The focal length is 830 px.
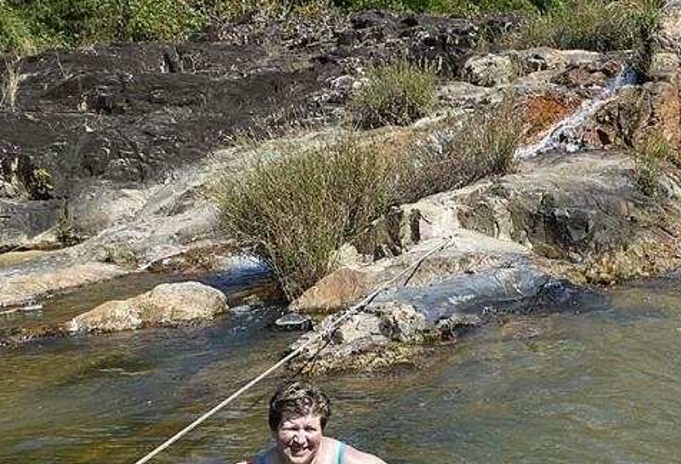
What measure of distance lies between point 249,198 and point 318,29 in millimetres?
11008

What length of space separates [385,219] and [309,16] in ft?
42.7

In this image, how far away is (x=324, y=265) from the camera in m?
7.41

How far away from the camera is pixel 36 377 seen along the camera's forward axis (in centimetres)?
609

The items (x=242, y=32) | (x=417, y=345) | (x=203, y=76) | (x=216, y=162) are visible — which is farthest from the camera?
(x=242, y=32)

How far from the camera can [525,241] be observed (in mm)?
7967

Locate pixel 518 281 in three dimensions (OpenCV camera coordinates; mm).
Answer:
(1475, 406, 6750)

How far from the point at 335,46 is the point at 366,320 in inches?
461

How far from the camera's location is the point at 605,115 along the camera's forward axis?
10.3 meters

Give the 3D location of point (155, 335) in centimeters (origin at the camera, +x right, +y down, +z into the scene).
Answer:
(-152, 87, 702)

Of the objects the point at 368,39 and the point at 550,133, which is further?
the point at 368,39

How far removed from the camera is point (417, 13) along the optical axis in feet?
62.8

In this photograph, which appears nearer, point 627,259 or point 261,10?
point 627,259

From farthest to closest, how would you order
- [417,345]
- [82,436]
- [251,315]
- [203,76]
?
[203,76] > [251,315] > [417,345] > [82,436]

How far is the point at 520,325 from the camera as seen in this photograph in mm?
6030

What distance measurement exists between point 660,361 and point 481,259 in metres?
2.29

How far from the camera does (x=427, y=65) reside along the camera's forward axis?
14899mm

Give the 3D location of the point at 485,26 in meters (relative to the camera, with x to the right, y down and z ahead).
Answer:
(3.04, -4.28, 17.39)

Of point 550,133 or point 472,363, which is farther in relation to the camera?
point 550,133

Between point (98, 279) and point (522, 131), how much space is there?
531 cm

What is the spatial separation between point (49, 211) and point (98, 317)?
4.98 metres

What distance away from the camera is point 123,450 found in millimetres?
4449

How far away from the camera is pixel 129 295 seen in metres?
8.71
